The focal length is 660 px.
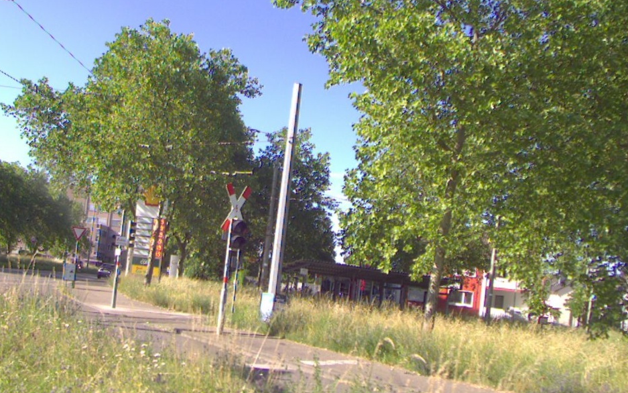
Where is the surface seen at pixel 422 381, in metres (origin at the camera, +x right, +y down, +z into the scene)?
(2.09, 3.48, 13.14)

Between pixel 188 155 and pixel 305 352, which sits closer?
pixel 305 352

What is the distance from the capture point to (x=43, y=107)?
39.3 m

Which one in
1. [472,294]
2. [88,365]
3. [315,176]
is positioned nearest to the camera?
[88,365]

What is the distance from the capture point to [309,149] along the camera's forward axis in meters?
57.6

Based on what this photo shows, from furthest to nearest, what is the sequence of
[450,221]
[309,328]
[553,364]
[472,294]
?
[472,294]
[450,221]
[309,328]
[553,364]

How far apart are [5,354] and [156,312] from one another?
2029cm

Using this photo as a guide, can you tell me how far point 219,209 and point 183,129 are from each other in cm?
618

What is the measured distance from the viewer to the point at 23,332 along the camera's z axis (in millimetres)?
7081

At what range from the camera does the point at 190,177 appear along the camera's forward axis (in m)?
31.9

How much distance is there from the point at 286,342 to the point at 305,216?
39.9 meters

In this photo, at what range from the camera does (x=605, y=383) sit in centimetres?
1316

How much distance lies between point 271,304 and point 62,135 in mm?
23990

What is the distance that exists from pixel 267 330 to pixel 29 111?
94.7 feet

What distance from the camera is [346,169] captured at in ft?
62.1

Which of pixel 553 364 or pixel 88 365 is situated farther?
pixel 553 364

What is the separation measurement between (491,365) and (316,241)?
4552 cm

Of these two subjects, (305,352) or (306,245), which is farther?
(306,245)

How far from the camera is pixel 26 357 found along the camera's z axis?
6219 millimetres

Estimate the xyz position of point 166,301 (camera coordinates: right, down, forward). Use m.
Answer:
(-6.74, 4.57, 29.33)

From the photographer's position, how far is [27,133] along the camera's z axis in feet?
126

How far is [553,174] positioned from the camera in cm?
2095

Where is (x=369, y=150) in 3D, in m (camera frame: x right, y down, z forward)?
(1.30, -1.06, 17.18)
